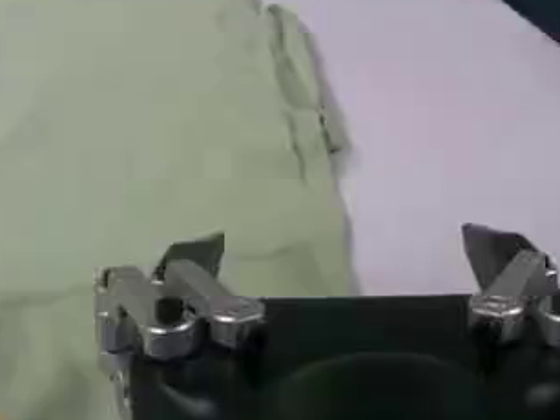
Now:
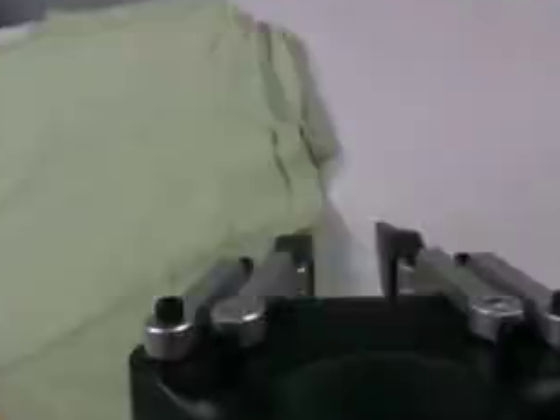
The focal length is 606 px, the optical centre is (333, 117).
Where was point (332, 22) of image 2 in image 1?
[321, 31]
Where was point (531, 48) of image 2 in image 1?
[515, 95]
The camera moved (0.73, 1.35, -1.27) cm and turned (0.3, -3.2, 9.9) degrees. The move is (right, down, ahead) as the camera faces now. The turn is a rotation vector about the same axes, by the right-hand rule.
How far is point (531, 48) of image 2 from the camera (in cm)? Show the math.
In image 1: (515, 95)
Lens distortion: small
Without the rotation = (515, 95) rotated by (-0.3, 3.2, -9.9) degrees = (546, 63)
Disparity in x = 546 − 531 = 15 px
Pixels from centre = 546 − 333 = 213 px
Depth = (focal length × move right − pixels from centre × move ahead) ÷ disparity = (606 × 0.73 − 213 × (-1.27)) ÷ 15 = (442.38 − (-270.51)) ÷ 15 = 712.89 ÷ 15 = 47.5 cm
